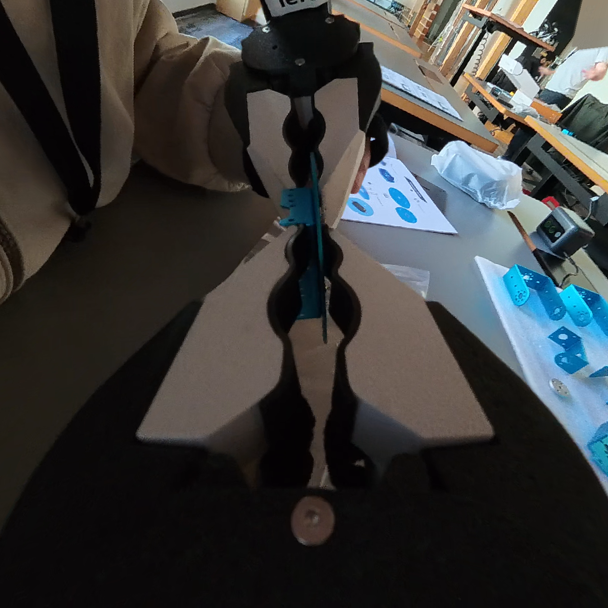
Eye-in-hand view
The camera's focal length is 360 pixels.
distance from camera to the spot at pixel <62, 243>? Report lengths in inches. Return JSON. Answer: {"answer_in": 10.7}
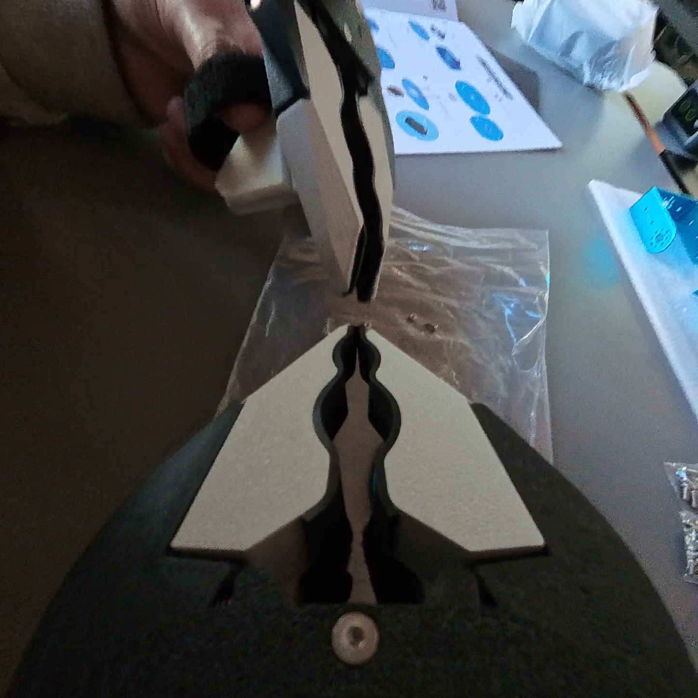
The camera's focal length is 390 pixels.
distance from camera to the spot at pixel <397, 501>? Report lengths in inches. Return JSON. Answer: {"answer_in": 2.7}
